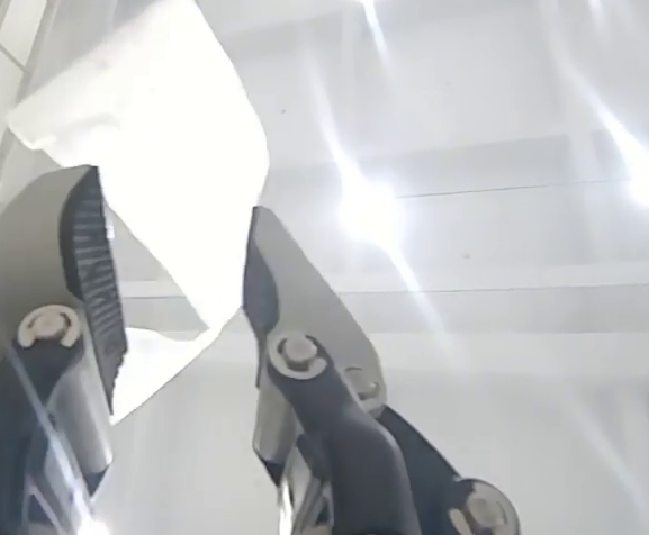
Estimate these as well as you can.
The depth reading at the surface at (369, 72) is 519cm.
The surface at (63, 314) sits 9cm from the camera.
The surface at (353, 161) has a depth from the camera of 504cm.
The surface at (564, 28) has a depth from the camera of 502cm.
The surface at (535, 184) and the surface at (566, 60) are 117cm apart.
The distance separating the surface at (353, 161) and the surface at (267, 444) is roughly 505cm.
